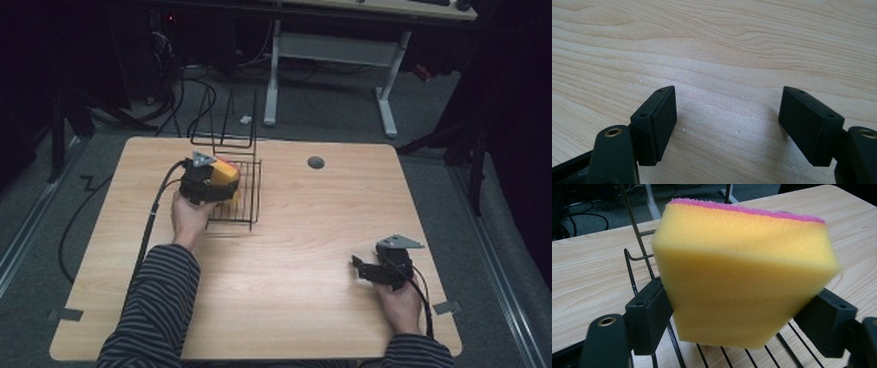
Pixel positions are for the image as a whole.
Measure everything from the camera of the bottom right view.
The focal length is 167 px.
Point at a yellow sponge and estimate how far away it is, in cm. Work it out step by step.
Pixel: (740, 279)
Edge pixels: (658, 265), (820, 290)
Apparent size = sqrt((820 - 658)^2 + (290 - 265)^2) = 164 px
True size: about 5.8 cm
Distance = focal length * true size / apparent size = 167 * 5.8 / 164 = 5.9 cm
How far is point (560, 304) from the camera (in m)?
0.189
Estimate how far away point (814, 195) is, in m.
0.416
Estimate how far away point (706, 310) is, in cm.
8.1
